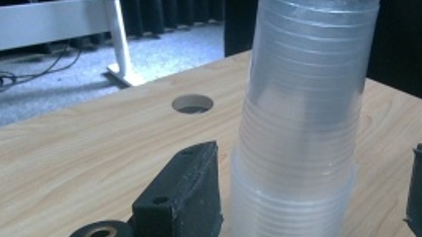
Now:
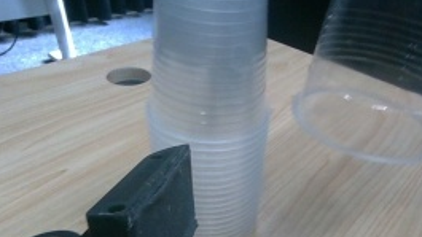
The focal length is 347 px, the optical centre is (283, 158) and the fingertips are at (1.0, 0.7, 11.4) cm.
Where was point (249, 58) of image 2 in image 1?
[344, 105]
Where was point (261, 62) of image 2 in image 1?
[356, 108]
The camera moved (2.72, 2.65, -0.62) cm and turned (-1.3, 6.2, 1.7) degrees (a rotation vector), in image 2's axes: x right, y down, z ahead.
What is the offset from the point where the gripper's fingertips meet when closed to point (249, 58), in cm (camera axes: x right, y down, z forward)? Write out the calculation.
Match in image 1: (344, 105)
Lens distortion: small
With the camera's turn undone = (344, 105) rotated by (1.3, -6.2, -1.7) degrees = (304, 96)
Shift in x = 304 − 249 = 55 px
Pixels from centre = 304 − 283 = 21 px
Depth = (focal length × move right − pixels from centre × move ahead) / shift = (347 × 2.72 − 21 × (-0.62)) / 55 = (943.84 − (-13.02)) / 55 = 956.86 / 55 = 17.4 cm
Right of the camera = (x − centre x) × depth / focal length = (249 − 283) × 17.4 / 347 = -1.7 cm
Down from the camera = (y − centre y) × depth / focal length = (58 − 158) × 17.4 / 347 = -5.0 cm
From the fingertips = (right, down, depth) − fingertips = (-1.7, -5.0, 17.4) − (1.0, 0.7, 11.4) = (-2.7, -5.7, 6.0) cm
Between the fingers? no
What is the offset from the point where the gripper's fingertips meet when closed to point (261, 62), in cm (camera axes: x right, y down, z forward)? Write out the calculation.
Match in image 1: (356, 108)
Lens distortion: small
With the camera's turn undone = (356, 108) rotated by (1.3, -6.2, -1.7) degrees = (316, 99)
Shift in x = 316 − 261 = 55 px
Pixels from centre = 316 − 283 = 33 px
Depth = (focal length × move right − pixels from centre × move ahead) / shift = (347 × 2.72 − 33 × (-0.62)) / 55 = (943.84 − (-20.46)) / 55 = 964.3 / 55 = 17.5 cm
Right of the camera = (x − centre x) × depth / focal length = (261 − 283) × 17.5 / 347 = -1.1 cm
Down from the camera = (y − centre y) × depth / focal length = (62 − 158) × 17.5 / 347 = -4.8 cm
From the fingertips = (right, down, depth) − fingertips = (-1.1, -4.8, 17.5) − (1.0, 0.7, 11.4) = (-2.1, -5.5, 6.1) cm
Between the fingers? no
